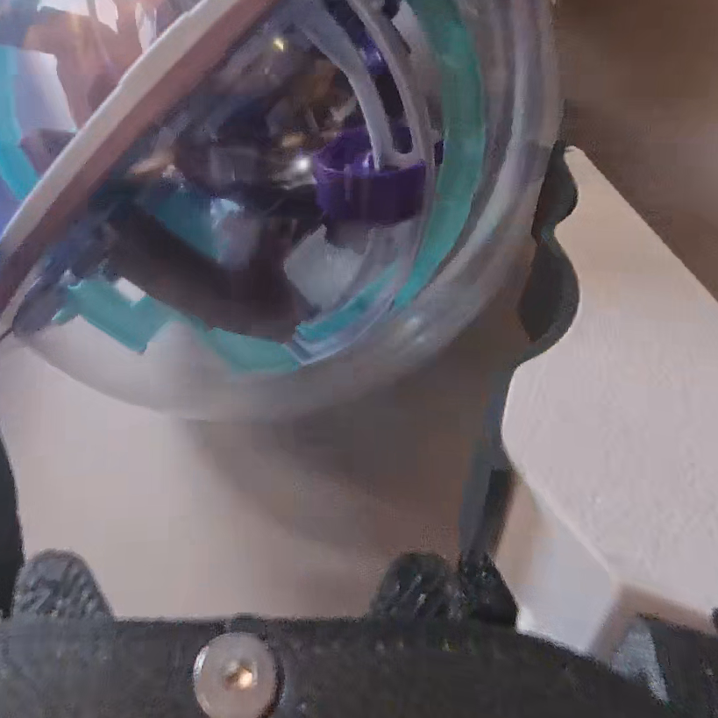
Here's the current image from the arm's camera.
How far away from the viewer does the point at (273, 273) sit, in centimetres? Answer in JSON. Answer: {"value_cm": 12.3}
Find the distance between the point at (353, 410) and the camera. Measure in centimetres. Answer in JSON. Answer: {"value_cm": 23.0}
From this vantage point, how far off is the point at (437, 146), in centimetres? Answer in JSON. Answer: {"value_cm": 12.3}
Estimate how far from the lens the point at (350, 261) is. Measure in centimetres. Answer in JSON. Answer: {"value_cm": 12.7}
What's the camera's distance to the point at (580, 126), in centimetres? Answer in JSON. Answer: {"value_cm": 25.3}
